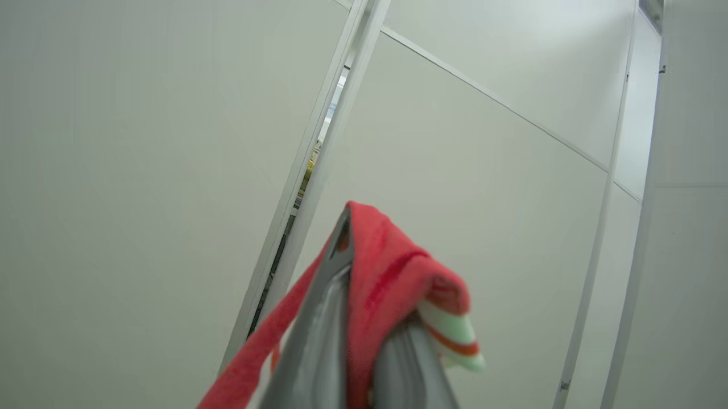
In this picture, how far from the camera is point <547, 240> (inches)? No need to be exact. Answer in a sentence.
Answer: Point <547, 240> lies at roughly 36 inches from the camera.
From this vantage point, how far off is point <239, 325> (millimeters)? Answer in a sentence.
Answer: The depth of point <239, 325> is 550 millimeters.
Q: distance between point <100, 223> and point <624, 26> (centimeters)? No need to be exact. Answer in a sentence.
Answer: In the real scene, point <100, 223> and point <624, 26> are separated by 178 centimeters, point to point.
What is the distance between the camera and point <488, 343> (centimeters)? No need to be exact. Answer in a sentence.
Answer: Measured from the camera, point <488, 343> is 83 centimeters away.
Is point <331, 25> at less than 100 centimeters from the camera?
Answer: yes
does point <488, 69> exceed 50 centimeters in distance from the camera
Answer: yes
